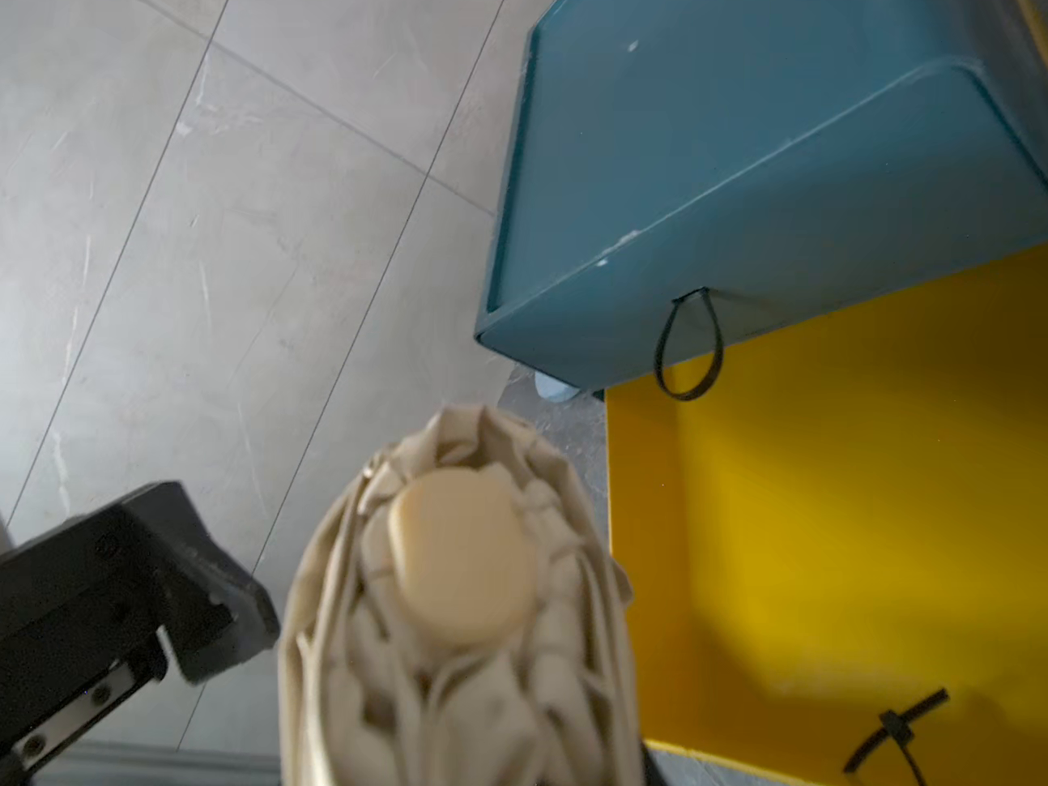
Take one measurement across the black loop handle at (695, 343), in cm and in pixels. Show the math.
Real size ≈ 2.6 cm
Edges: (657, 341), (724, 346)
Size in the image = √((724 − 657)² + (346 − 341)²) = 67 px
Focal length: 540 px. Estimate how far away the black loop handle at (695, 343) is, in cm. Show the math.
Depth = focal length × real size / size in the image = 540 × 2.6 / 67 = 21.0 cm
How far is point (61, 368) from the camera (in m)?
0.551
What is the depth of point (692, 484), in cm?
30.3
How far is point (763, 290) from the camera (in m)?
0.186
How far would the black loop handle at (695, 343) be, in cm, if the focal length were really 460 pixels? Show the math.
Depth = focal length × real size / size in the image = 460 × 2.6 / 67 = 17.9 cm
